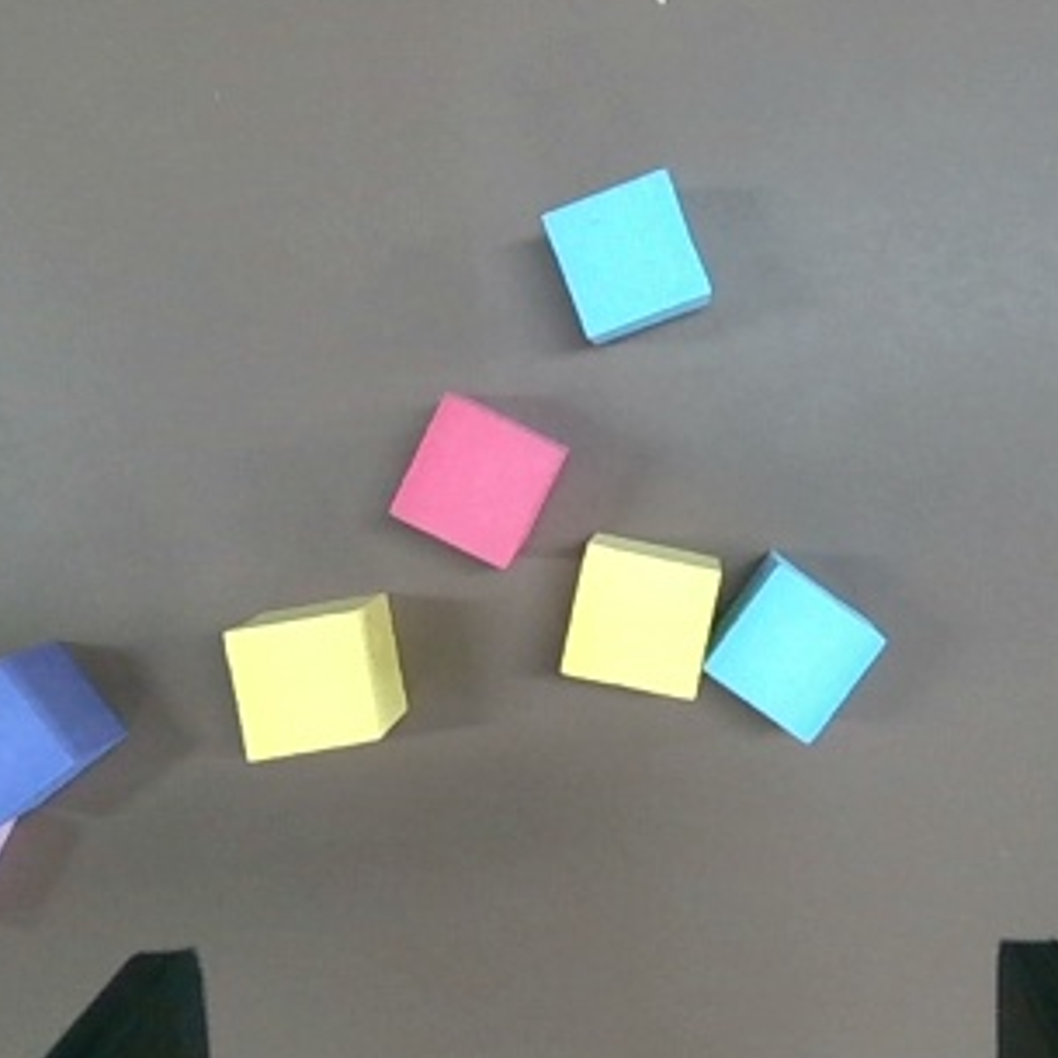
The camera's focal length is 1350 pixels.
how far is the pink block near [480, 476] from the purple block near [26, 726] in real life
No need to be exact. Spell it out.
two hundred thirty-five millimetres
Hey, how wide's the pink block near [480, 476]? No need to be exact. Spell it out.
sixty millimetres
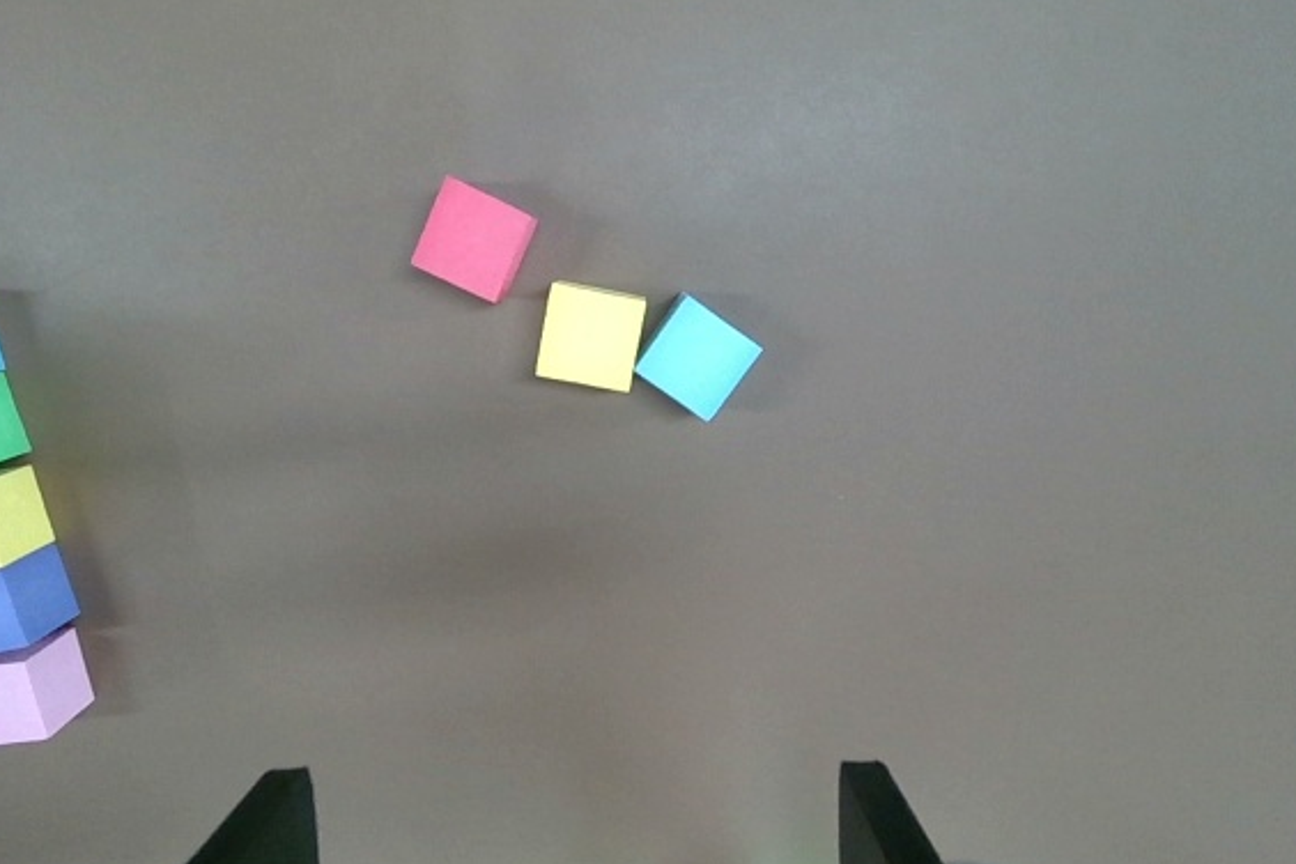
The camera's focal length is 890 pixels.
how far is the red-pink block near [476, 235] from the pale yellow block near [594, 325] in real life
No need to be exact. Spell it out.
ninety-two millimetres
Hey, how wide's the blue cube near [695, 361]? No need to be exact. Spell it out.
sixty-one millimetres
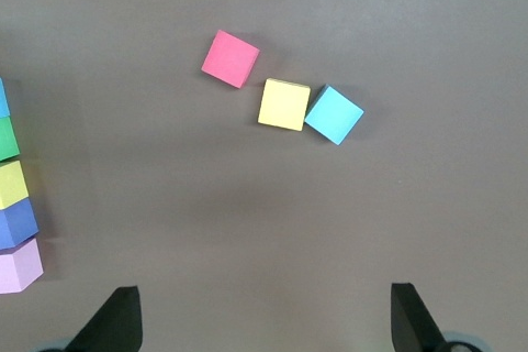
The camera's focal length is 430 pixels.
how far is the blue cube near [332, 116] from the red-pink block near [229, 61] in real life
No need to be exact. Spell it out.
one hundred fifty-eight millimetres
